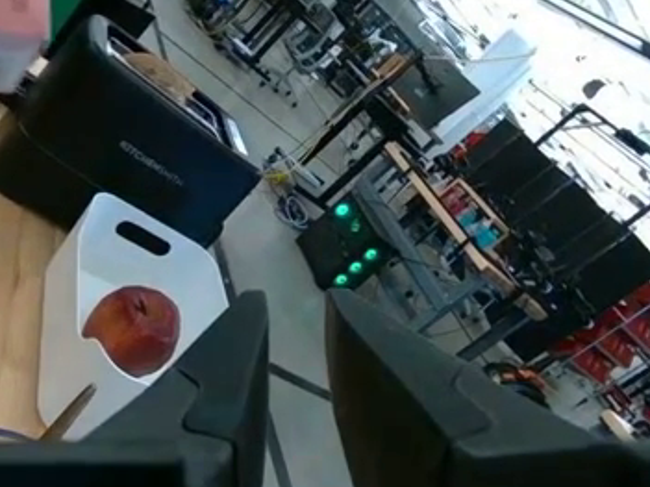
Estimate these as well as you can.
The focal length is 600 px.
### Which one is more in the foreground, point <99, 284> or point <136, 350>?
point <136, 350>

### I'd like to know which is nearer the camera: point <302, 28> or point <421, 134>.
point <421, 134>

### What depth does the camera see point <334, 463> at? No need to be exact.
~90 inches

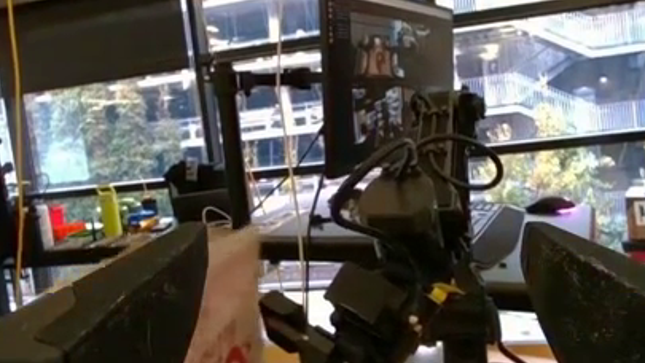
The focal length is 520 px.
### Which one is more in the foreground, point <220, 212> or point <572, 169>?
point <220, 212>

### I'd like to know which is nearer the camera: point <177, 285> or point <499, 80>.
point <177, 285>

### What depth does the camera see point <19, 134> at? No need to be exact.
~136 inches

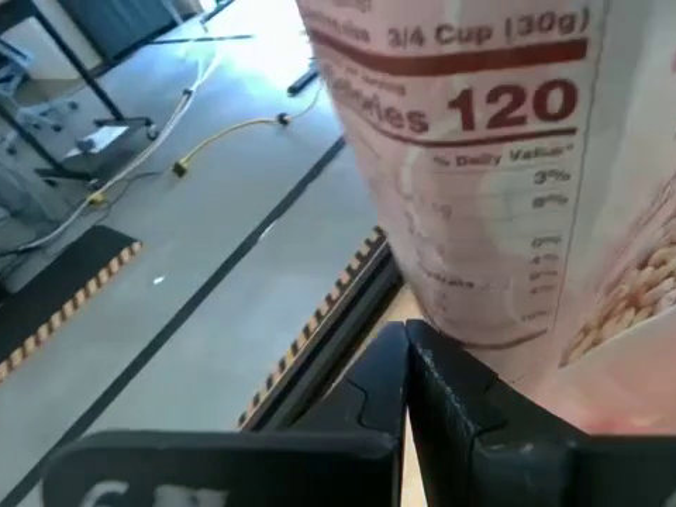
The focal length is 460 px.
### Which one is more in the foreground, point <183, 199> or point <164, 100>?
point <183, 199>

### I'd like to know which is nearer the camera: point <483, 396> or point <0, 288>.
point <483, 396>

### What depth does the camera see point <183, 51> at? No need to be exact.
~145 inches

